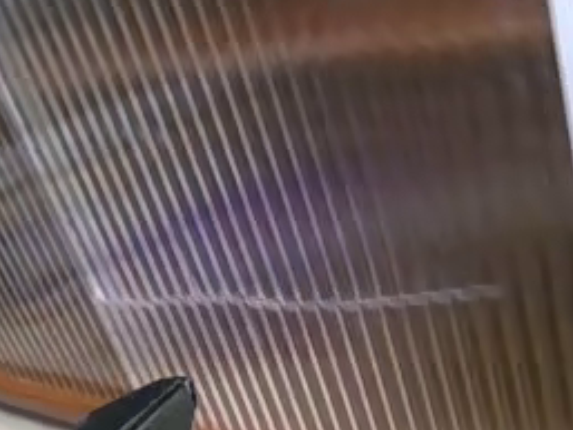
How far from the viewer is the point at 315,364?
24.5cm

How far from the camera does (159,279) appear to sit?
0.273 metres

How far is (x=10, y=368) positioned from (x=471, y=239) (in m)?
0.243

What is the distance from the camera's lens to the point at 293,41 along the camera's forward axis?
208mm

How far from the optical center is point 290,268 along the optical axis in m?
0.236

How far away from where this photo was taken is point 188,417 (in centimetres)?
10.1

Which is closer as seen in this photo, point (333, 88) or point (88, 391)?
point (333, 88)

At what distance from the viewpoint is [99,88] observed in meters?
0.254

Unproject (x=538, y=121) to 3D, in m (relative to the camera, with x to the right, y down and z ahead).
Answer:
(0.051, -0.019, 0.177)

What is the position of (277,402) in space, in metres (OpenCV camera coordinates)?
(-0.002, 0.057, 0.261)

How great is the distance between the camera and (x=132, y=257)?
276 millimetres

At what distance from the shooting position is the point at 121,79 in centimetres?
24.8

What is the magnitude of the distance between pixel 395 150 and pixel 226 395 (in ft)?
0.373

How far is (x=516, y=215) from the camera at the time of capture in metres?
0.188

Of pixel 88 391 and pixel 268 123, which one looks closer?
pixel 268 123

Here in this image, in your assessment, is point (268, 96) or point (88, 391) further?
point (88, 391)

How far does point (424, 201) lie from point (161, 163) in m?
0.084

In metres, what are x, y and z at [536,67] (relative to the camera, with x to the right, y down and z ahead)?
(0.049, -0.028, 0.173)

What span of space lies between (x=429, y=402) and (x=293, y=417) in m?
0.051

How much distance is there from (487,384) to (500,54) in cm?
8.1

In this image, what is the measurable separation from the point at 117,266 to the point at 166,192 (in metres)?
0.042
